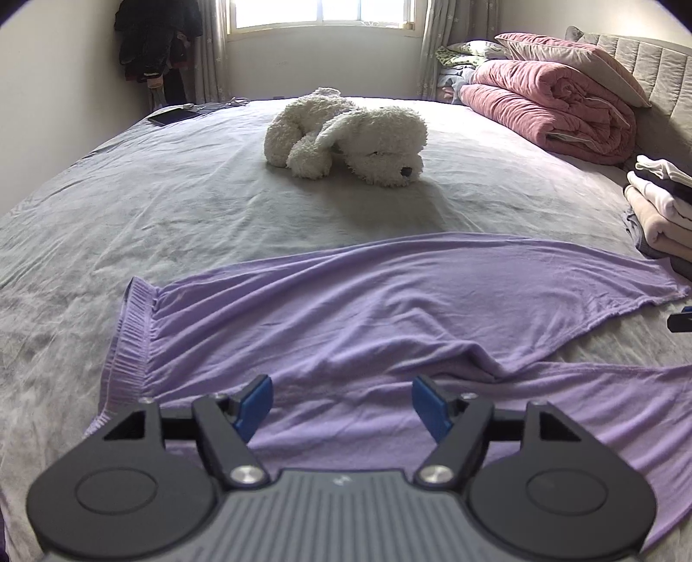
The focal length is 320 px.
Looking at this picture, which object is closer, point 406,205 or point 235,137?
point 406,205

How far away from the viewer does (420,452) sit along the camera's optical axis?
15.9 centimetres

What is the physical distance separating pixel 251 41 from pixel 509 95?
75.69 inches

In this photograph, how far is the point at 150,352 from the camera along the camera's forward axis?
0.643 ft

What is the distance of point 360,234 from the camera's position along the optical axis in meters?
0.327

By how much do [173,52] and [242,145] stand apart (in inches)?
73.87

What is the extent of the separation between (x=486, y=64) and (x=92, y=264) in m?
1.465

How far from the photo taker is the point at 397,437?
0.545 feet

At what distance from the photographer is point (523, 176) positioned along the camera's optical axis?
0.521m

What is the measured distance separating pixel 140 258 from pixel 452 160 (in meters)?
0.542

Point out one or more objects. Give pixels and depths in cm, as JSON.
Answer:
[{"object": "purple trousers", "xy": [389, 311], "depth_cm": 24.3}, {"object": "grey bed", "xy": [173, 208], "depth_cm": 38.1}]

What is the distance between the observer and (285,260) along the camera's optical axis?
288mm

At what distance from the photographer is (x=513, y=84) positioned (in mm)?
815

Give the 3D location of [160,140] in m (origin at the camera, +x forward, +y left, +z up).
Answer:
(0.765, 0.538, 0.490)

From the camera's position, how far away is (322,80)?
1.962 meters

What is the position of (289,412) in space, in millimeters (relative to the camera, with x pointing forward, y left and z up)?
(177, 29, -61)
